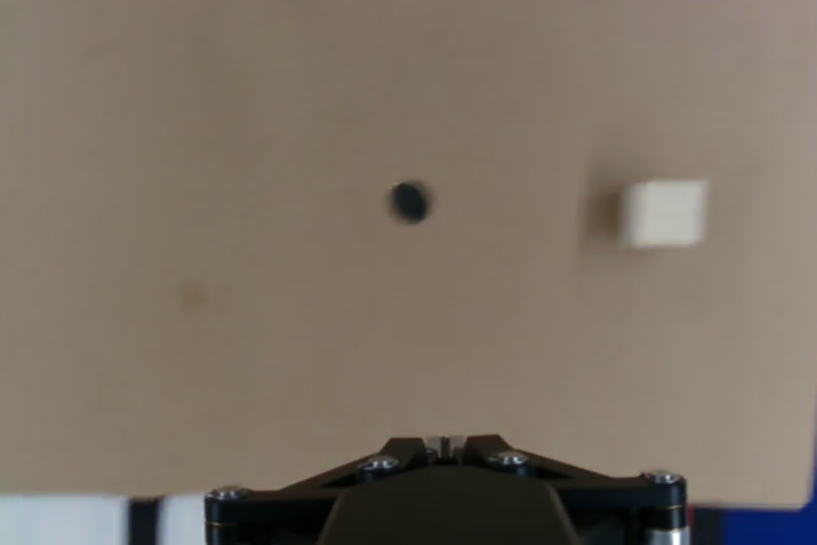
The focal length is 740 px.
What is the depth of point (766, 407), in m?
0.410
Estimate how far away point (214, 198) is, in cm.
39.2
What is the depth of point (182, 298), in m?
0.395
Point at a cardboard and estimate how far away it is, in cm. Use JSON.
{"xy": [205, 325], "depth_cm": 39.6}
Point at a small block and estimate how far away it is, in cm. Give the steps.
Position in the image: (662, 209)
Opposite edges: (663, 180), (663, 246)
Span in the image = 246 - 180 = 66 px
Physical span ≈ 3.3 cm
Distance = focal length × physical span / span in the image = 740 × 3.3 / 66 = 37.0 cm
